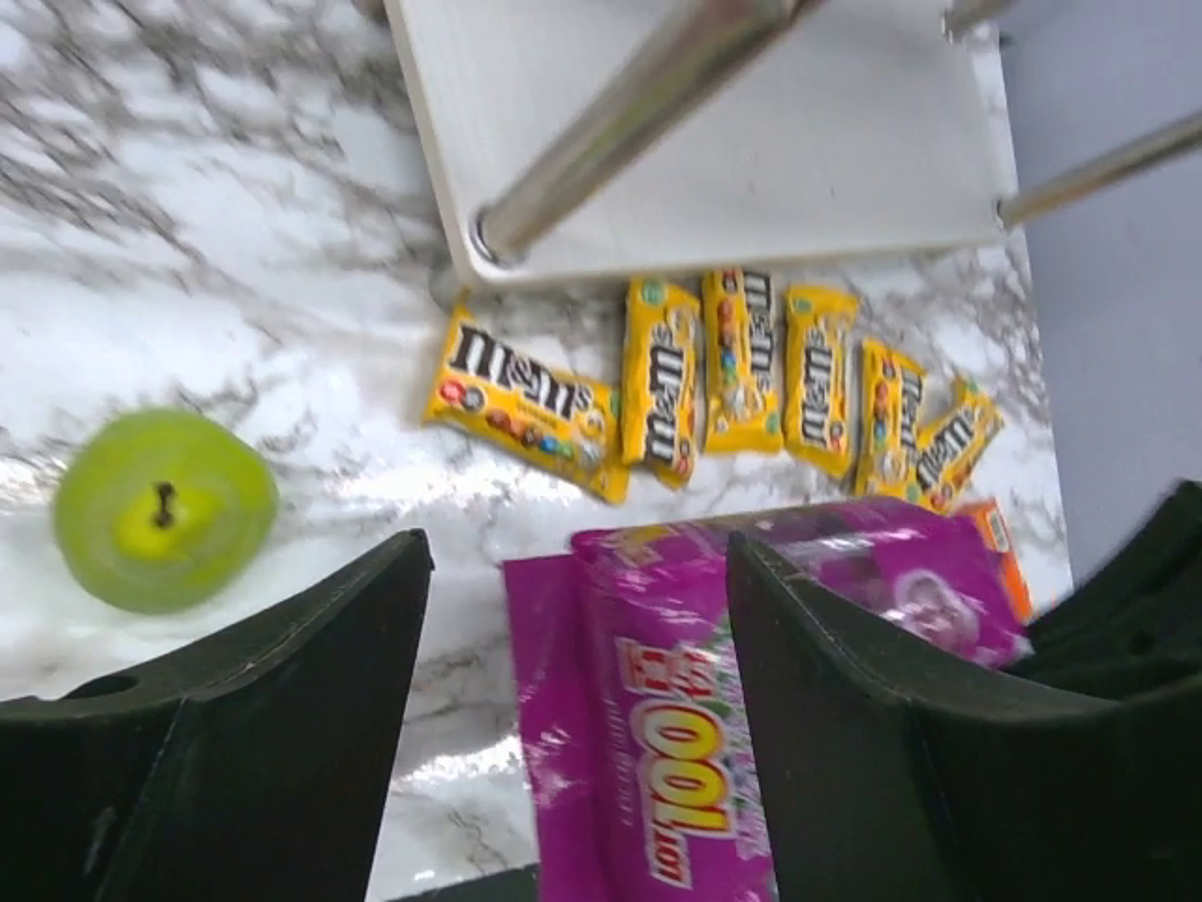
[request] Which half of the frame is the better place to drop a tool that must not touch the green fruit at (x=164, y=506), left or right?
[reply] right
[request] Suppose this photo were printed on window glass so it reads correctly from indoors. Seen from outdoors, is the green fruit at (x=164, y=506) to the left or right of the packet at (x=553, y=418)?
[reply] right
